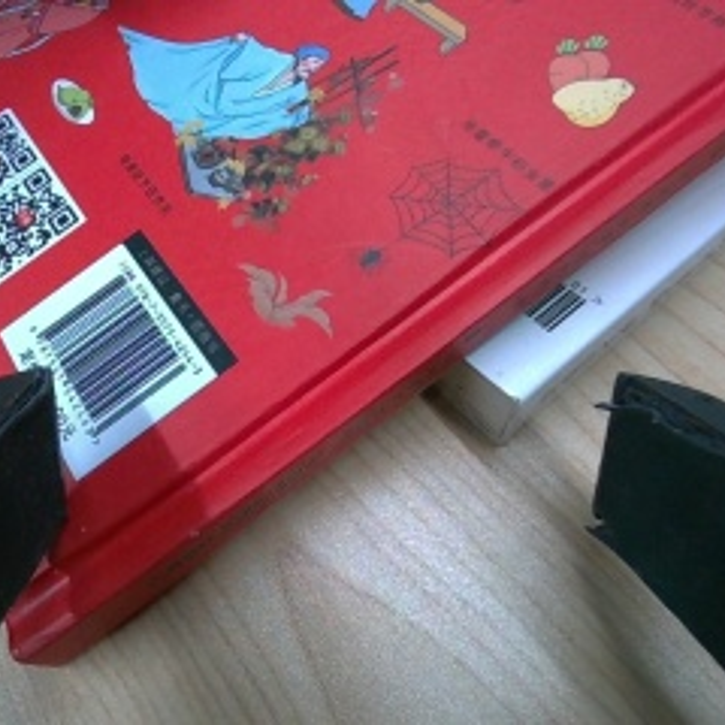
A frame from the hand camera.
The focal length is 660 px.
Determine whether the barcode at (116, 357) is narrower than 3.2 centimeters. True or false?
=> True
